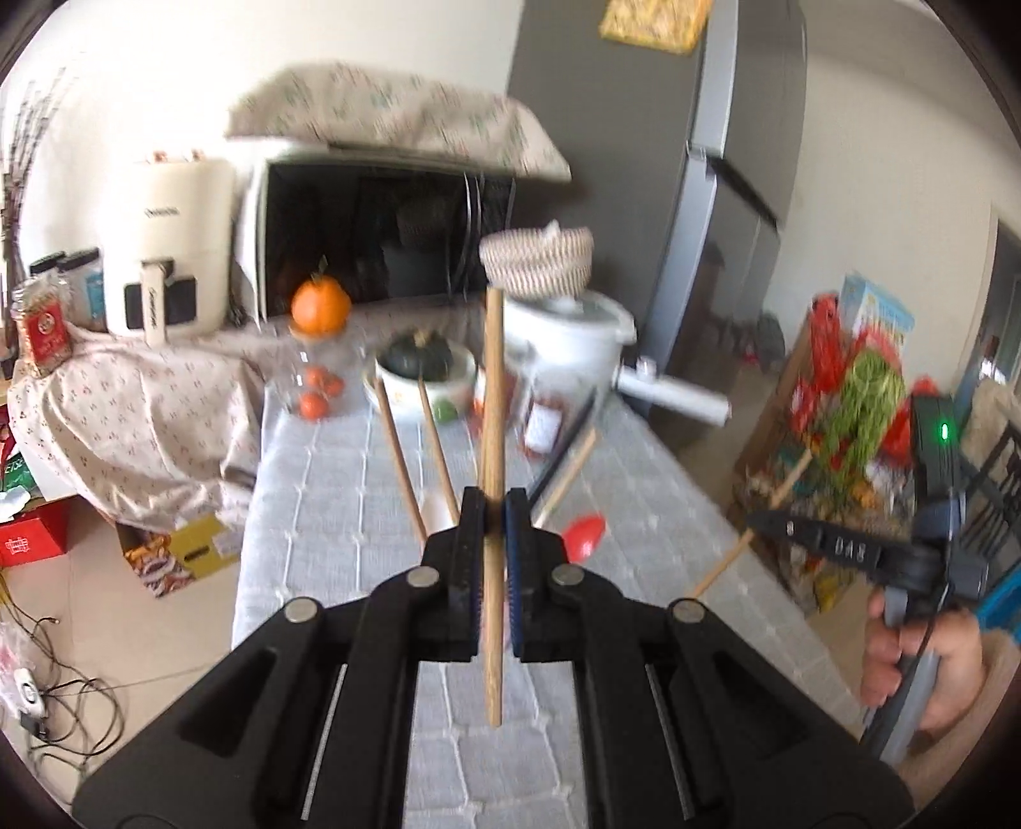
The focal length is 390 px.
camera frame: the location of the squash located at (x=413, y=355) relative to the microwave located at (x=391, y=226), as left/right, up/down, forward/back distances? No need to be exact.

2 in to the right, 8 in down and 1 in back

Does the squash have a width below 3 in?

no

